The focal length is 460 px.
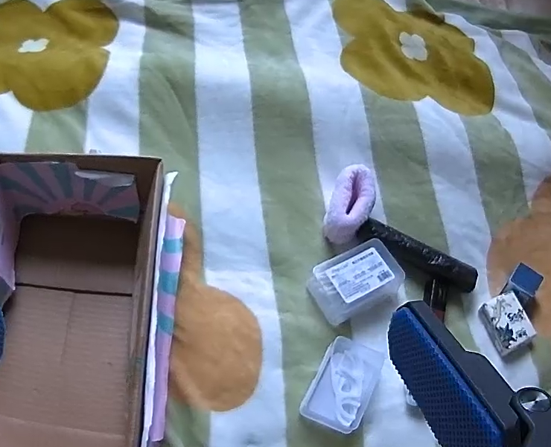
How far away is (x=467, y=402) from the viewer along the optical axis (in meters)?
0.088

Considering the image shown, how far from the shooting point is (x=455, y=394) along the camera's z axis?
9.3 centimetres

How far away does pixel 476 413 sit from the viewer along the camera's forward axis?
0.274 ft

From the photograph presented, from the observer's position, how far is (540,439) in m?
0.070
